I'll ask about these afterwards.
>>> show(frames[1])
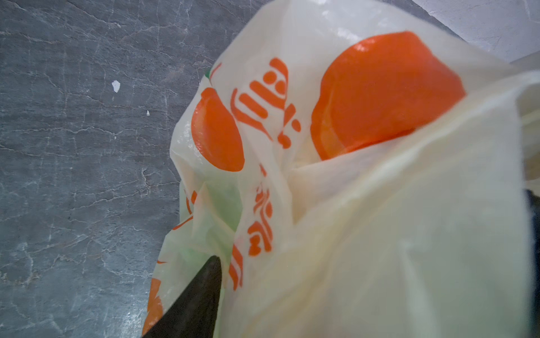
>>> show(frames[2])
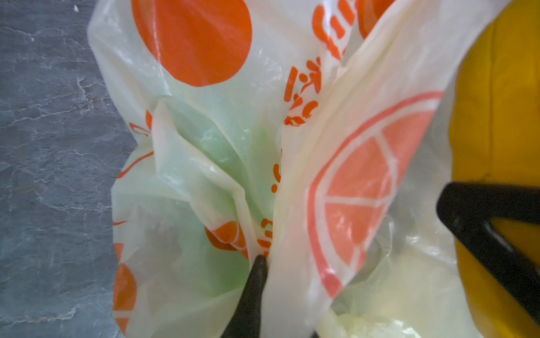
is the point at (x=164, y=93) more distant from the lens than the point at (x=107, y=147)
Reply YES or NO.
NO.
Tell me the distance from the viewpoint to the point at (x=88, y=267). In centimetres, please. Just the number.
11.3
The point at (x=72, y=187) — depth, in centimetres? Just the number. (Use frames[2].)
11.6
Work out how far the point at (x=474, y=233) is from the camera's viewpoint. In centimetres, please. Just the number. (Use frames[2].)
6.8
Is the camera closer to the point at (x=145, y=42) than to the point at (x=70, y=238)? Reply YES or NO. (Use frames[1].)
NO.
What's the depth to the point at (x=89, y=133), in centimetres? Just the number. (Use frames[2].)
12.3
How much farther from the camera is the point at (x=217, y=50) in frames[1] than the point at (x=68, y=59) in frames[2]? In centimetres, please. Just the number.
7.7
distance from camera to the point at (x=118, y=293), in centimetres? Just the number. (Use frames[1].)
14.6
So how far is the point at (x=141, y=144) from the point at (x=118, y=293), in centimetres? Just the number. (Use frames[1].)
11.2
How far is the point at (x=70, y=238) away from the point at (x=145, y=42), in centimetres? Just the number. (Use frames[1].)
16.9
